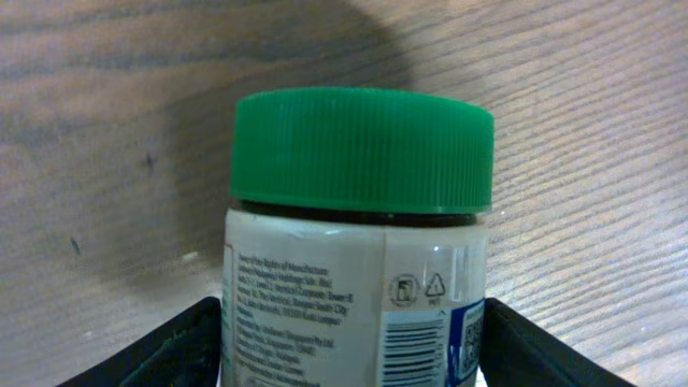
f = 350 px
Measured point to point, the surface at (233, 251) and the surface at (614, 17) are one hundred sixty-one millimetres apart.
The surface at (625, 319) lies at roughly one hundred forty-three millimetres from the camera.
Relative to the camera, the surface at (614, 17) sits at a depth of one hundred thirty-three millimetres.
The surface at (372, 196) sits sixty-six millimetres from the camera.
